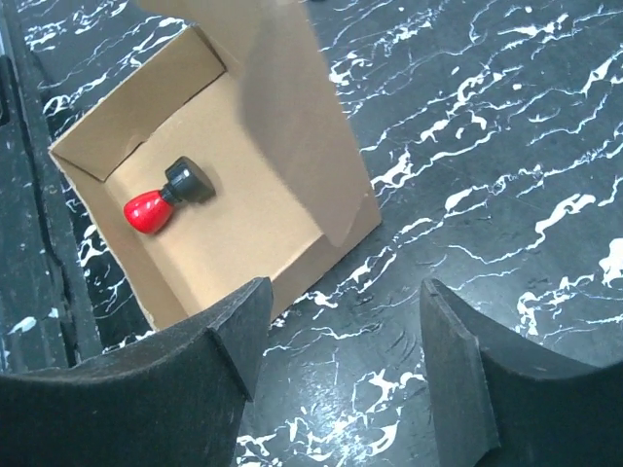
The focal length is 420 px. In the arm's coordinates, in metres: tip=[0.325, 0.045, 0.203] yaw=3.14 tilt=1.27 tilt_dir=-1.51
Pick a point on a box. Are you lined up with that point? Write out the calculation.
Box: at (274, 208)
Going straight down, the gripper lands at: (404, 352)
Offset right in the image ~ -0.112 m
Offset up in the image ~ 0.133 m
Image right, in the arm's axes = (cos(yaw), sin(yaw)) = (cos(3.14), sin(3.14)) = (-1.000, 0.002)
Image up, in the arm's axes = (-sin(yaw), cos(yaw)) = (-0.002, -1.000)
Move = offset right * image right + offset up * image up = -0.112 * (-1.000, 0.002) + 0.133 * (-0.002, -1.000) = (0.112, -0.133) m
New position = tip + move = (0.325, 0.045) + (0.112, -0.133) = (0.437, -0.088) m
Distance to move = sqrt(0.112**2 + (-0.133)**2) = 0.174 m
Lined up (within 0.02 m)? 0.174 >= 0.02, so no
